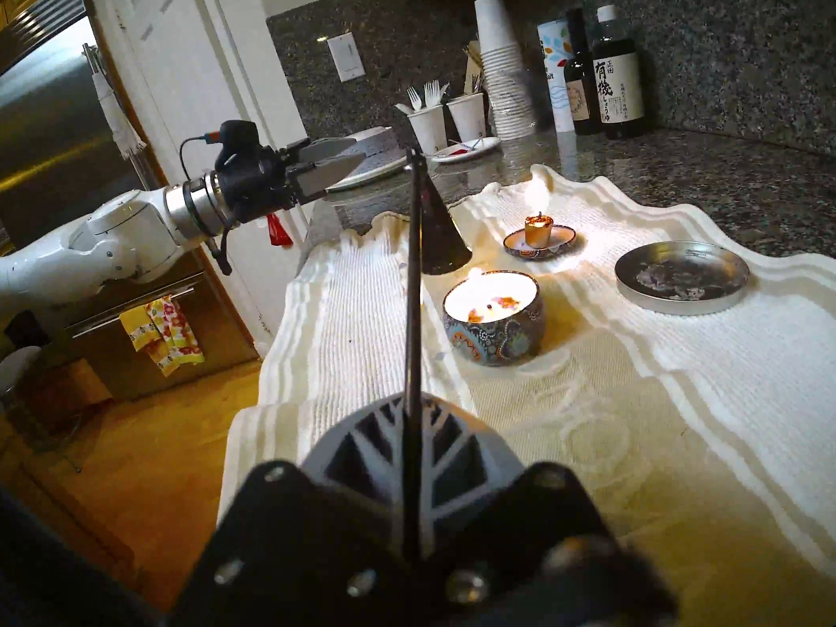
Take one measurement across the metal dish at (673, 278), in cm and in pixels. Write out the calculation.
Physical size ≈ 8.1 cm
Opposite edges: (616, 278), (749, 278)
Apparent size = 749 - 616 = 133 px
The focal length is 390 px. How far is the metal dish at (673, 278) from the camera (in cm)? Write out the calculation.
Depth = focal length × physical size / apparent size = 390 × 8.1 / 133 = 23.8 cm
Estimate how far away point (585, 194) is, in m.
0.395
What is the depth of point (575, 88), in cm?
65.5
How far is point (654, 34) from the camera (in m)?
0.514
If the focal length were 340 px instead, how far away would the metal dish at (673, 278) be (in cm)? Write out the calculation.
Depth = focal length × physical size / apparent size = 340 × 8.1 / 133 = 20.7 cm
